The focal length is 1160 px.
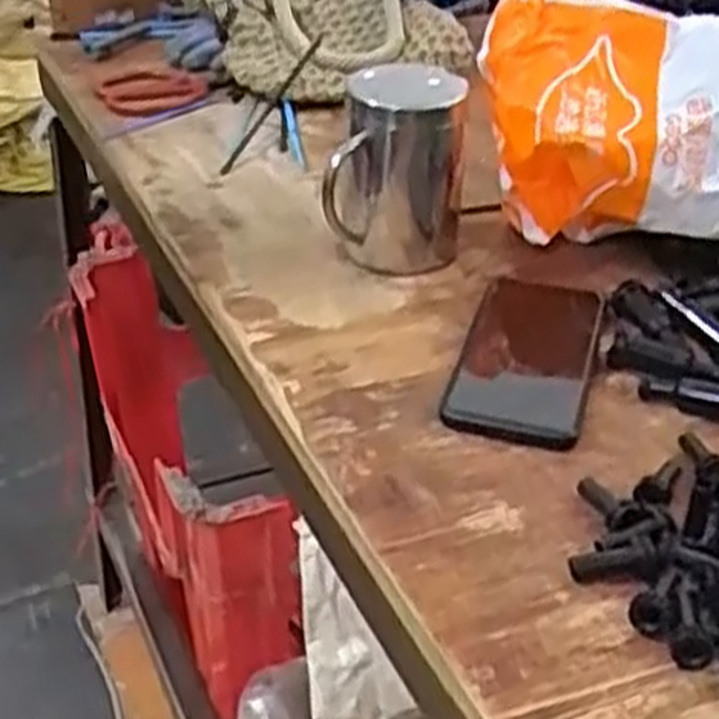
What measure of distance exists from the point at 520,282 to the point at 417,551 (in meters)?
0.265

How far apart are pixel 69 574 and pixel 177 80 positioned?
707mm

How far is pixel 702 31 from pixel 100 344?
65.9 cm

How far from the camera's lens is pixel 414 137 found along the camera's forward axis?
0.729 meters

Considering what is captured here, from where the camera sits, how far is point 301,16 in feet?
3.448

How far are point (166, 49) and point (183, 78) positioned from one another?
0.047 meters

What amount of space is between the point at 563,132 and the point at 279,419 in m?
0.254

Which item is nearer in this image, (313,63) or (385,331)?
(385,331)

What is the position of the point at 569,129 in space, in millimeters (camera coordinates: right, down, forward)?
(129, -141, 708)

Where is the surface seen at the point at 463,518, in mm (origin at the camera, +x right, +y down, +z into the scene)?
(50, 77, 563)

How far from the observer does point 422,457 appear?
1.978 ft

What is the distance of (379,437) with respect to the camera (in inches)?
24.19

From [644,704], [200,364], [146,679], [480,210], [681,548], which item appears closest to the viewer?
[644,704]

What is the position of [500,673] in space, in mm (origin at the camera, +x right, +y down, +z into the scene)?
(58, 129, 485)

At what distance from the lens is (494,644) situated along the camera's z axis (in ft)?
1.634

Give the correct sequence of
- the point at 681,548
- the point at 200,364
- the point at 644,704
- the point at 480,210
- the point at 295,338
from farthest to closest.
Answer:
the point at 200,364, the point at 480,210, the point at 295,338, the point at 681,548, the point at 644,704

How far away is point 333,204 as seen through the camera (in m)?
0.742

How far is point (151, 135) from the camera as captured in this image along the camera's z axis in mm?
935

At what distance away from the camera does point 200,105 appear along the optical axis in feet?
3.268

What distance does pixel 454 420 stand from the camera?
625mm

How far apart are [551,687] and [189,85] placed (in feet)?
2.353

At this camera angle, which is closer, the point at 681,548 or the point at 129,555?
the point at 681,548

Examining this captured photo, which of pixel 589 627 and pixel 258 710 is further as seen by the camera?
pixel 258 710
